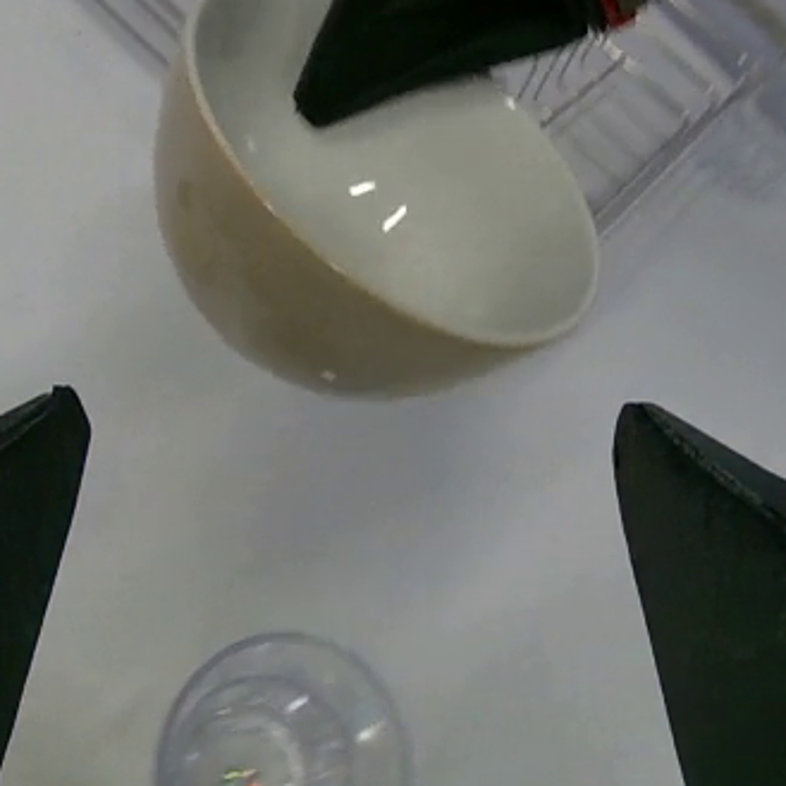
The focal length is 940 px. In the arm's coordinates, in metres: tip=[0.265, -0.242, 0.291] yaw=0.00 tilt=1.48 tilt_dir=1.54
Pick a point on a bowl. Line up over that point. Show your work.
Bowl: at (383, 218)
Going straight down, the gripper lands at: (152, 724)
Gap right in the picture ≈ 0.027 m
Gap up in the picture ≈ 0.104 m
Picture right, in the arm's axes = (cos(yaw), sin(yaw)) = (cos(0.00), sin(0.00)) = (1.000, 0.000)
Picture up, in the arm's axes = (-sin(yaw), cos(yaw)) = (0.000, 1.000)
Move = gap right · picture right + gap up · picture up = 0.027 · (1.000, 0.000) + 0.104 · (0.000, 1.000) = (0.027, 0.104) m
Goal = tip + move = (0.265, -0.242) + (0.027, 0.104) = (0.292, -0.138) m
Distance to move = √(0.027² + 0.104²) = 0.107 m
Lined up already (within 0.02 m)? 0.107 ≥ 0.02, so no
